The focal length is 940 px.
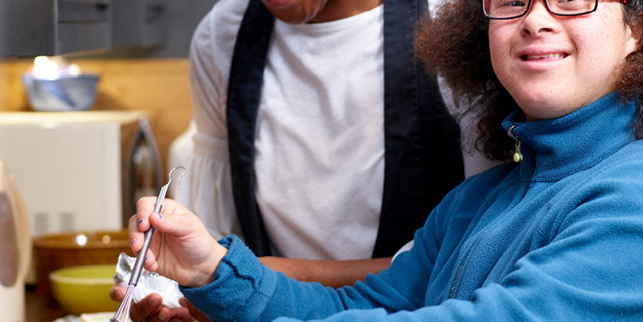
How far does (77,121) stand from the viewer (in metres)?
2.37

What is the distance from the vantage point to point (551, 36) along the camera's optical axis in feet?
3.04

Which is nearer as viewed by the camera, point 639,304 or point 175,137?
point 639,304

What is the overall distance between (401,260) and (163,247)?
304 millimetres

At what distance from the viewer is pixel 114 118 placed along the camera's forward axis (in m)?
2.45

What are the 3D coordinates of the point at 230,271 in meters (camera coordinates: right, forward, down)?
(-0.09, 0.98, 0.11)

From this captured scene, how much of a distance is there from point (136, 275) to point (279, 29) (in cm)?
59

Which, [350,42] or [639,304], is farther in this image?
[350,42]

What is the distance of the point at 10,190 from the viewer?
1.58m

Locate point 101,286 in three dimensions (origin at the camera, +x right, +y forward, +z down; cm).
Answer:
(-36, 157, 20)

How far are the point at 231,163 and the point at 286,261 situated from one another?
233 millimetres

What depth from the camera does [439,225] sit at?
3.77ft

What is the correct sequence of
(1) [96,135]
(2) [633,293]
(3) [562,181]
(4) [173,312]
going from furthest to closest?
(1) [96,135] > (4) [173,312] > (3) [562,181] > (2) [633,293]

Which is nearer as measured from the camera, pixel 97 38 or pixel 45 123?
pixel 97 38

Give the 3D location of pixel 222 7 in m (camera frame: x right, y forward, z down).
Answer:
(-0.15, 1.44, -0.23)

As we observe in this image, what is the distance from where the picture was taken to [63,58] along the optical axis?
270cm

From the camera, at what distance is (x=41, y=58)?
2565 millimetres

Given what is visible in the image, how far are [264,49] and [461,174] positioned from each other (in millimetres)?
344

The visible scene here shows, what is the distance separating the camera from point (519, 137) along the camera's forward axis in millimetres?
998

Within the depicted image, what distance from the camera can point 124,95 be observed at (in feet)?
9.26

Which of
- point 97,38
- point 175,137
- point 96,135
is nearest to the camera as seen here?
point 97,38

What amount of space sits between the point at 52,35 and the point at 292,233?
0.45 meters
